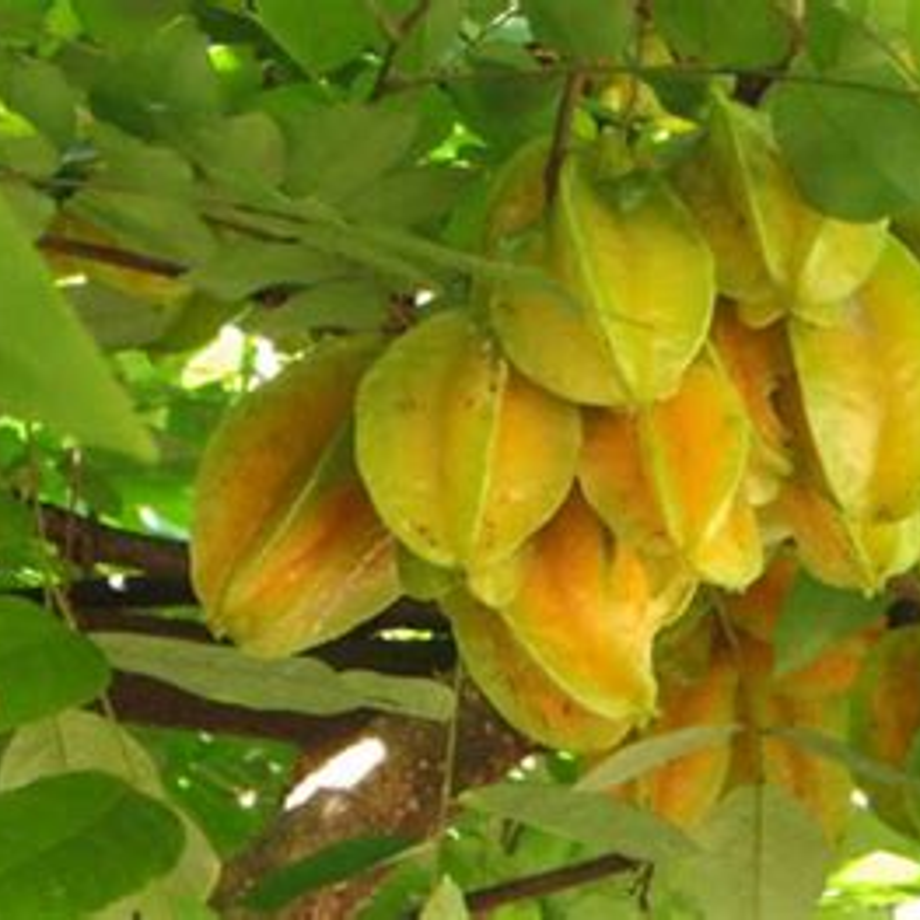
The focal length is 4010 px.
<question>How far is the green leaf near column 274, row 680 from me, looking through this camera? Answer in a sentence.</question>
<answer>Seen from the camera, the green leaf near column 274, row 680 lies at a depth of 130.2 cm.</answer>
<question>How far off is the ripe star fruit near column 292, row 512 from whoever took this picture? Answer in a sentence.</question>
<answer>The camera is separated from the ripe star fruit near column 292, row 512 by 119.1 cm.</answer>
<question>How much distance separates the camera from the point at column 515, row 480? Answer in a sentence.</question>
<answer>Looking through the camera, the point at column 515, row 480 is about 115.8 cm away.</answer>
